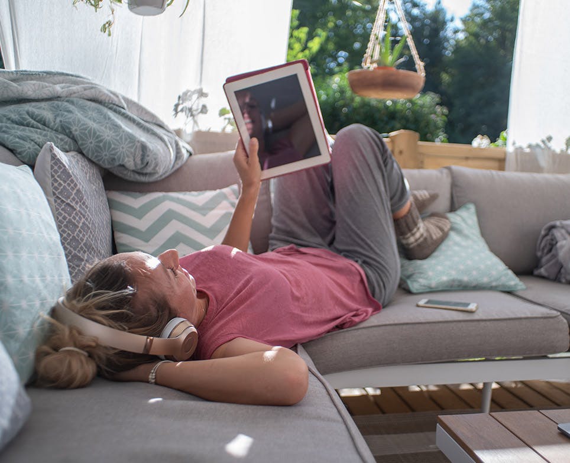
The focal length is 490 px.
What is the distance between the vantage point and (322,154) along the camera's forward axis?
159 centimetres

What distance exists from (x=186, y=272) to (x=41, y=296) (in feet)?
1.07

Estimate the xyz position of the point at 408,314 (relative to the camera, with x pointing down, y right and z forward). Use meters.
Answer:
(0.26, 0.38, 1.54)

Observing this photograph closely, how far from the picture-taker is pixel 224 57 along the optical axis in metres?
2.30

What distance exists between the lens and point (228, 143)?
92.3 inches

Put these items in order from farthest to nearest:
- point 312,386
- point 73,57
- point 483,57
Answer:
point 483,57 > point 73,57 > point 312,386

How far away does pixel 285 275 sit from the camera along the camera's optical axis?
4.55 ft

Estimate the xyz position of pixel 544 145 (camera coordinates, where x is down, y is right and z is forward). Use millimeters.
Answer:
(-474, 1438, 2727)

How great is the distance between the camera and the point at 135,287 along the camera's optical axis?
0.94 meters

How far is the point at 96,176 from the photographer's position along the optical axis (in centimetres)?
162

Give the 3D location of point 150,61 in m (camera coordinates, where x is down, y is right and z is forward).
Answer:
(-0.77, -0.61, 2.25)

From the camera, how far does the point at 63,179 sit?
1.35m

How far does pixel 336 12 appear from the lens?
901cm

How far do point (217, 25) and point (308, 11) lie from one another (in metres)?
7.35

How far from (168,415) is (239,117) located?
1002 mm

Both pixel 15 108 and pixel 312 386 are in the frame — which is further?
pixel 15 108

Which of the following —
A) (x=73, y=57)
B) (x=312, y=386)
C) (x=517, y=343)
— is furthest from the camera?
(x=73, y=57)

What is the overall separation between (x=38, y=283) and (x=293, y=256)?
93 cm

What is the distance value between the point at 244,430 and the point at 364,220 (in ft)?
3.51

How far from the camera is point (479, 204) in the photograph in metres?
2.22

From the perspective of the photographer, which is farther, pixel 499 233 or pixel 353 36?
pixel 353 36

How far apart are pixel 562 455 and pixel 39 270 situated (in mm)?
947

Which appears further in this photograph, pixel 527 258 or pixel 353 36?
pixel 353 36
